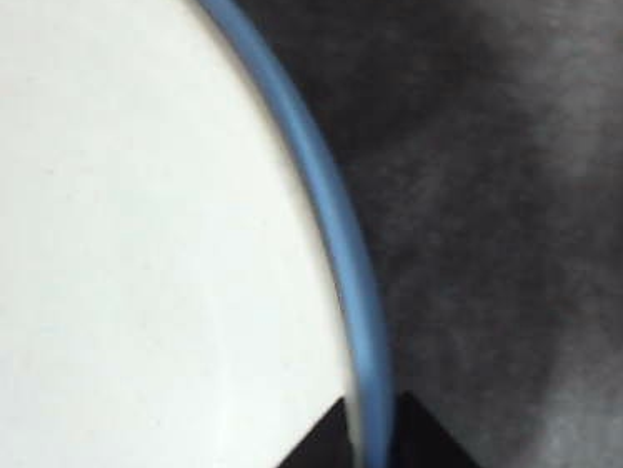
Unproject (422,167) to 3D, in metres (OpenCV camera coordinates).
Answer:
(0.021, -0.013, 0.142)

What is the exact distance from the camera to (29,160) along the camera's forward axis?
17.3cm

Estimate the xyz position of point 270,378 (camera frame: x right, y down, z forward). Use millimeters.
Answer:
(-8, 29, 149)

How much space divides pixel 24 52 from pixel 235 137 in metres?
0.06

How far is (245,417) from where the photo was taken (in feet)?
0.50

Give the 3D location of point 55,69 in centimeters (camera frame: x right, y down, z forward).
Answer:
(-5.2, -3.4, 16.1)

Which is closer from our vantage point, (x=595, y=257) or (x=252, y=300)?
(x=595, y=257)

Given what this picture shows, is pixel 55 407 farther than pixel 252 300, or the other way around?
pixel 55 407

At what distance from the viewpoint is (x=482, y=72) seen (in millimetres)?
134

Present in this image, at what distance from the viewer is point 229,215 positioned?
14.7 cm

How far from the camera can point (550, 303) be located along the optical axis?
13.3 centimetres

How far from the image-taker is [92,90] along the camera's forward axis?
157 mm

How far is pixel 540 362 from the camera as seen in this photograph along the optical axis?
135mm

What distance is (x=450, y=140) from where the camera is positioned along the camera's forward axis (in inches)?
5.47

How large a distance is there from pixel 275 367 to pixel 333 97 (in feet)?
0.18

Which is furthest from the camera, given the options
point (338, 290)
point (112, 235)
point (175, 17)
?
point (112, 235)

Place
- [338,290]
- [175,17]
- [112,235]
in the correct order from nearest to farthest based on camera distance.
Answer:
[338,290] → [175,17] → [112,235]

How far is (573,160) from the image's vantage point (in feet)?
0.42

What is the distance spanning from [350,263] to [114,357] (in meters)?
0.08

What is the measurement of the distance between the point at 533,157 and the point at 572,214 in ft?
0.04

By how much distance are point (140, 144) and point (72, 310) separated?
0.04 m

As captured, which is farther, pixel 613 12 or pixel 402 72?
pixel 402 72

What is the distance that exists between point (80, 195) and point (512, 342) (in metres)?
0.10
